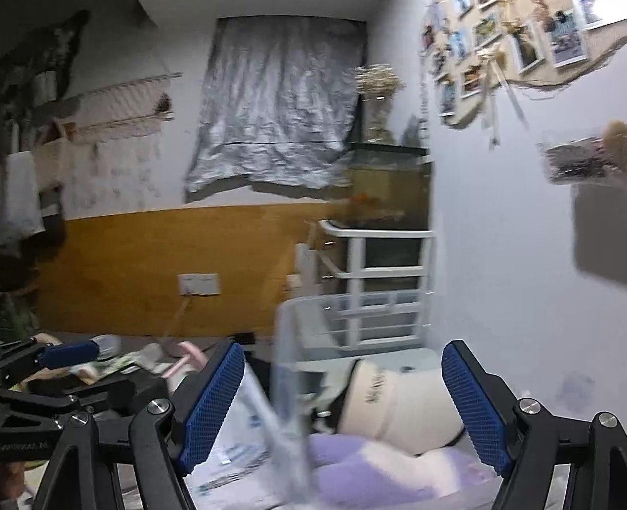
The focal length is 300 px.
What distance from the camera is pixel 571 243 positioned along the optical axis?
0.292m

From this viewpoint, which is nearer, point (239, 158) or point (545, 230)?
point (545, 230)

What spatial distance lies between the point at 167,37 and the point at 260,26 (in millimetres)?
442

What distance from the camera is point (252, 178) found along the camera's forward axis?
3.882ft

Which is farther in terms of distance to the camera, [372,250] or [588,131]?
[372,250]

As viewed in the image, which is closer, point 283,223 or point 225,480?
point 225,480

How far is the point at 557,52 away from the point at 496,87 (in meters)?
0.160

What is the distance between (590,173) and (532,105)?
0.635 feet

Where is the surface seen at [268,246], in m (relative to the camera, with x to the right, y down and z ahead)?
(-0.182, -0.034, 1.214)

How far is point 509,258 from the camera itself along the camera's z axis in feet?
1.401

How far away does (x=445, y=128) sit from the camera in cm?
60.2

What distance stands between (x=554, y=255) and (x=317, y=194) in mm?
968

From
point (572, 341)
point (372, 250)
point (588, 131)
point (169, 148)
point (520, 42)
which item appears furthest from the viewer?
point (169, 148)

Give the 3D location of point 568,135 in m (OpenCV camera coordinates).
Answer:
(0.330, -0.164, 0.274)

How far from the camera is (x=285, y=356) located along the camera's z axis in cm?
30.0

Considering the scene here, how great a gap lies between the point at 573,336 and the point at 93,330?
1705 millimetres

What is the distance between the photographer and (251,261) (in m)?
1.215

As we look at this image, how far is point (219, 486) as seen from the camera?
29.8cm

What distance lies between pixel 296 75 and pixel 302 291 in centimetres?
89.4

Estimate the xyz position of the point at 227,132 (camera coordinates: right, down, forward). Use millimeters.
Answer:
(-365, -504, 1164)

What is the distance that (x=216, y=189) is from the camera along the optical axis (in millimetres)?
1170

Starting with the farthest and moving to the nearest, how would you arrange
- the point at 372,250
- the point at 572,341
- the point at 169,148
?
the point at 169,148 → the point at 372,250 → the point at 572,341

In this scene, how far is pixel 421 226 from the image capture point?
703mm
